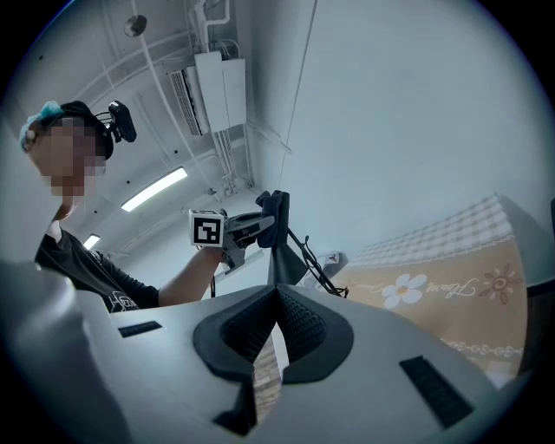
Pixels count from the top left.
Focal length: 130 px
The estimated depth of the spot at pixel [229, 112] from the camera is 131.6 centimetres.
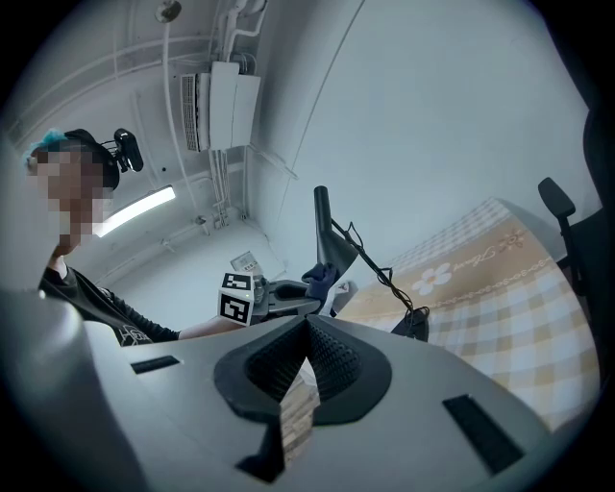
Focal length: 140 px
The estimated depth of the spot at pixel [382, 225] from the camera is 107.5 centimetres.
